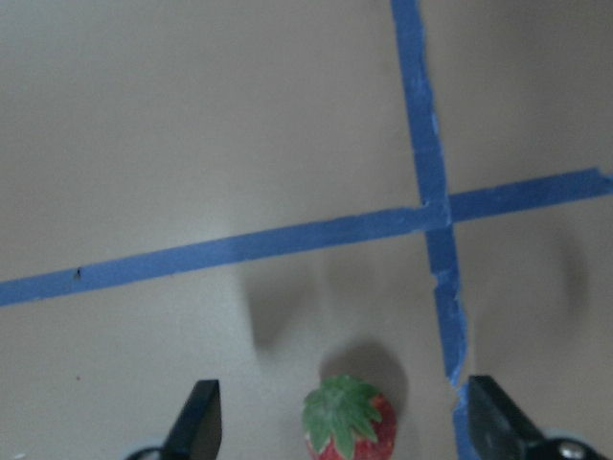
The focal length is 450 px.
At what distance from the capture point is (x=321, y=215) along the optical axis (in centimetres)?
16.0

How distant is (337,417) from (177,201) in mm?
97

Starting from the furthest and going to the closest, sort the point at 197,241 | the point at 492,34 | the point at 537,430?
1. the point at 197,241
2. the point at 492,34
3. the point at 537,430

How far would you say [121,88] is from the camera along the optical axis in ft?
0.530

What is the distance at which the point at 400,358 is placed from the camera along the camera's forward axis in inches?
6.50

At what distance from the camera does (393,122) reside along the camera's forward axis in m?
0.153

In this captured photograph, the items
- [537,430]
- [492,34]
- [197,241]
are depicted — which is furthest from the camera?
[197,241]

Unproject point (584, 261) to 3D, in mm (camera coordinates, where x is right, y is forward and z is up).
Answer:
(95, 153, -10)

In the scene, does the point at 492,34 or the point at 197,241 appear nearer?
the point at 492,34

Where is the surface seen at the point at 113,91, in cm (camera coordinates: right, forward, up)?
(-7.1, 16.2, 5.1)

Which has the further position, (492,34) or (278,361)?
(278,361)

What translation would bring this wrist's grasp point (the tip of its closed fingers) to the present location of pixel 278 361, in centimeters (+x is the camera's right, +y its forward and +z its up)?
(-2.4, 1.0, 0.8)

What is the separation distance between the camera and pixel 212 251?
6.57 inches

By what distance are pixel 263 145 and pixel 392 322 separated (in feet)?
0.261

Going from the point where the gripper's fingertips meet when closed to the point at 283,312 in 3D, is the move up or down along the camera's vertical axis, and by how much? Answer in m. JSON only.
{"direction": "up", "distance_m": 0.027}

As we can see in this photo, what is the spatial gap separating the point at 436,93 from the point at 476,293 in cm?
7.1

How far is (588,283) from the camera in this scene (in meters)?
0.154

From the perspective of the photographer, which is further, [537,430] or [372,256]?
[372,256]

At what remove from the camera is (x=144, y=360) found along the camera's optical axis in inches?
6.96

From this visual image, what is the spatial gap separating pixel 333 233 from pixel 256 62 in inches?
2.58

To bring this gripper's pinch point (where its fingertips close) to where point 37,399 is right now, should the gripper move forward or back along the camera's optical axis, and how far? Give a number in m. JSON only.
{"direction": "forward", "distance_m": 0.025}

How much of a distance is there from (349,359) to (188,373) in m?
0.064

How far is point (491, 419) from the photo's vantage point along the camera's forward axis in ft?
0.421

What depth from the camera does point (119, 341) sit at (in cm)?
17.7

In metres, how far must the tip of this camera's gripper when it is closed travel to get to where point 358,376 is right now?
0.011

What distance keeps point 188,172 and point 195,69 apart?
0.036 meters

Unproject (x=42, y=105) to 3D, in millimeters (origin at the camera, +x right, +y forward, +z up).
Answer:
(-99, 166, 47)
